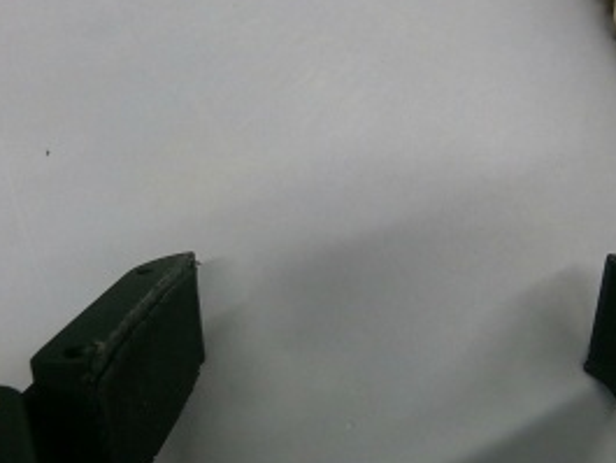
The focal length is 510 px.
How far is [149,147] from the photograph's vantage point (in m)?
0.134

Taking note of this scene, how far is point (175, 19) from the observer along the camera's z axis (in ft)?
0.515

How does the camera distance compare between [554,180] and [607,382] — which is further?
[554,180]

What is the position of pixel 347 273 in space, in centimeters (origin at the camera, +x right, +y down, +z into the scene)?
(0.9, 0.9, 11.3)

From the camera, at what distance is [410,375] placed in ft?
0.331

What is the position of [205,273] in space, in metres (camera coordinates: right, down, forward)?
(-0.023, 0.010, 0.116)

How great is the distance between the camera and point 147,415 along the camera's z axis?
7.2 centimetres

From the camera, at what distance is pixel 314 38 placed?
0.149 meters

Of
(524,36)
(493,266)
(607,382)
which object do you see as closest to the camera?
(607,382)

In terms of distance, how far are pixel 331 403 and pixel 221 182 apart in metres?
0.060

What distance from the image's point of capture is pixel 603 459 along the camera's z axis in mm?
90

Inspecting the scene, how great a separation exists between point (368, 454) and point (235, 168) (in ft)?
0.242

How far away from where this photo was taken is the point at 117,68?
14.9 cm

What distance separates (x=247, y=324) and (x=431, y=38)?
97mm

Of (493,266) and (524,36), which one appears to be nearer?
(493,266)

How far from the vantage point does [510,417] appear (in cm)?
9.5

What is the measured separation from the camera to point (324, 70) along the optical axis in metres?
0.142

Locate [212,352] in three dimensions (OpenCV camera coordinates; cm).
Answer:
(-2.0, 2.5, 10.7)

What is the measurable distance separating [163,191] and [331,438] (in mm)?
71

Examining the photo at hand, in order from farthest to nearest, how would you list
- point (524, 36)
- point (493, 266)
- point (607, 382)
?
point (524, 36), point (493, 266), point (607, 382)

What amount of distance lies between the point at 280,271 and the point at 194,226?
24mm

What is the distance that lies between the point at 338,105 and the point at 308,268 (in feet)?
0.157

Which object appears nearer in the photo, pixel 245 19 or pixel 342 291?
pixel 342 291
